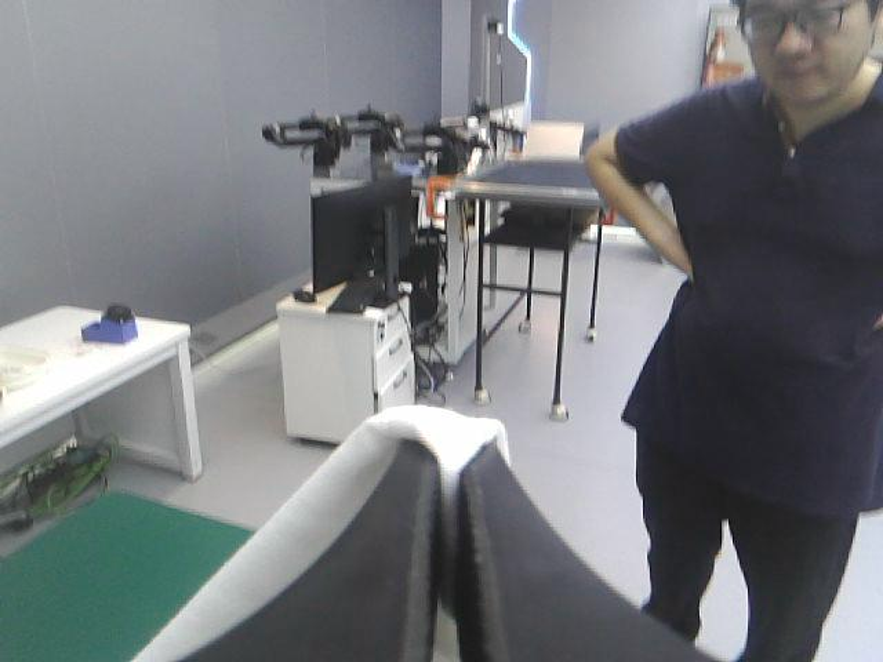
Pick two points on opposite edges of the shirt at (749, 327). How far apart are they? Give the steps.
Actual span ≈ 65.8 cm
Edge pixels: (749, 80), (749, 494)
Apparent span = 494 - 80 = 414 px
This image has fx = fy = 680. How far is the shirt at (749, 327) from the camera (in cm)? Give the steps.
Distance = focal length × actual span / apparent span = 680 × 65.8 / 414 = 108.1 cm
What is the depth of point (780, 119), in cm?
93.9
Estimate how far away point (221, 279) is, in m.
3.570
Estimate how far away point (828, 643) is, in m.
1.690
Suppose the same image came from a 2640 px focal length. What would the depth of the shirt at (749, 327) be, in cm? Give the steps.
Distance = focal length × actual span / apparent span = 2640 × 65.8 / 414 = 419.6 cm
